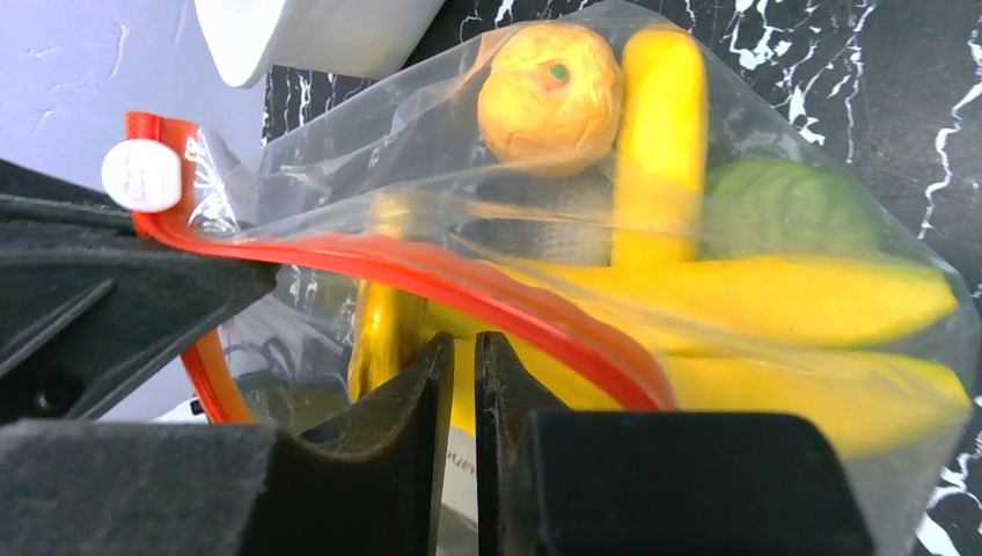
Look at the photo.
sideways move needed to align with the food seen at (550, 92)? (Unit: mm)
Right 32 mm
